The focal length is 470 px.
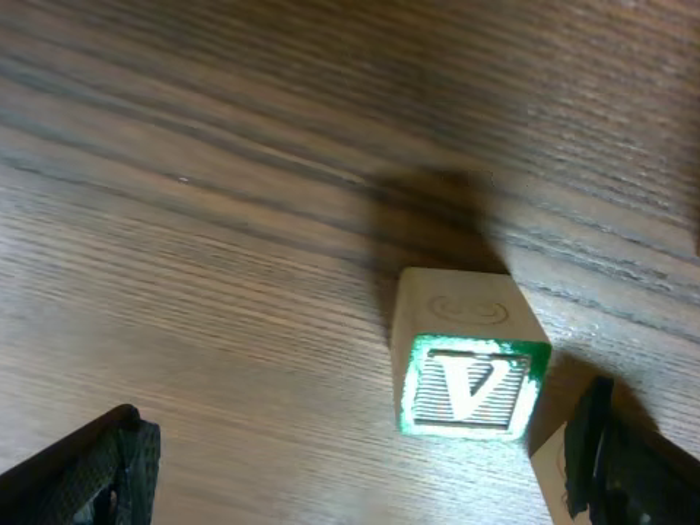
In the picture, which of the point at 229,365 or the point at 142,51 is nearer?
the point at 142,51

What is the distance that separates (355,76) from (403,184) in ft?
0.090

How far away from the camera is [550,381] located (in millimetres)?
142

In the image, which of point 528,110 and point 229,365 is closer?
point 528,110

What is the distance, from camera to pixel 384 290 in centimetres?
12.9

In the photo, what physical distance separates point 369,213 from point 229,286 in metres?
0.044

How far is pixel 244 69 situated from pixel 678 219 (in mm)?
111

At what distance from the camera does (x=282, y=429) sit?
15.3 cm

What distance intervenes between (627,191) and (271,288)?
3.65 inches

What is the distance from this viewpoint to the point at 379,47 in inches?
4.00

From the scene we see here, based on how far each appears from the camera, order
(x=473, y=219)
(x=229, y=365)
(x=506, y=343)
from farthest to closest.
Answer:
1. (x=229, y=365)
2. (x=473, y=219)
3. (x=506, y=343)

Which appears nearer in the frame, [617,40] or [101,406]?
[617,40]

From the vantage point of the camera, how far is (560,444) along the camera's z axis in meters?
0.091

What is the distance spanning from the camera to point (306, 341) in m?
0.137

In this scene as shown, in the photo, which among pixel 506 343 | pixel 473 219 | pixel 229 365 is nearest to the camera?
pixel 506 343

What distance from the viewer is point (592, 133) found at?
110 millimetres

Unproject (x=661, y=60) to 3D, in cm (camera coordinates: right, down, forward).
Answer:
(6.7, -4.3, 10.2)

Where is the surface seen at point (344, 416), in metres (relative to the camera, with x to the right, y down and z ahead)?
(-0.002, 0.049, 0.150)

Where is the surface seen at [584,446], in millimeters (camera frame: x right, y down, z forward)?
(40, 32, 82)

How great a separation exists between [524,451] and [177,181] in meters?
0.135

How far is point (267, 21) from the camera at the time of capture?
100 mm

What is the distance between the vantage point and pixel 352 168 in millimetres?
114

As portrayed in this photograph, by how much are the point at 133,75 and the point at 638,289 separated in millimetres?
137
